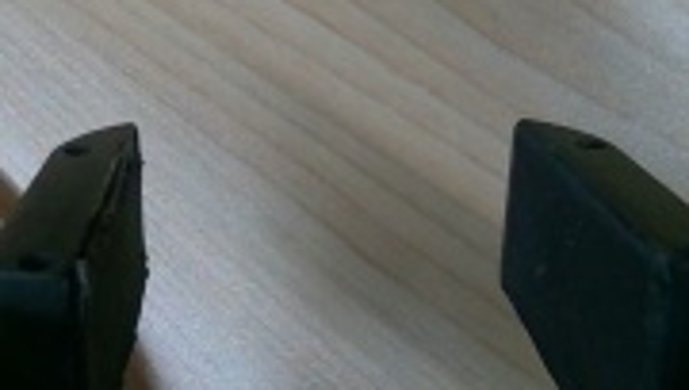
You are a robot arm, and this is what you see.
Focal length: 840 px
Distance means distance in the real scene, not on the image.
Quick check: how far is the point at x=618, y=326 from the point at x=212, y=32? Tell me briefly. Around 9.9cm.
Quick check: how far is the point at x=266, y=315 from the point at x=204, y=238? Tell me briefly. Around 1.8cm.
Quick check: how far is the point at x=514, y=200 from the point at x=227, y=368? Tell me briefly. Around 7.2cm.
Compute the depth of the point at x=514, y=200 in camera coordinates. Tell me briefly. 10.3cm, roughly.
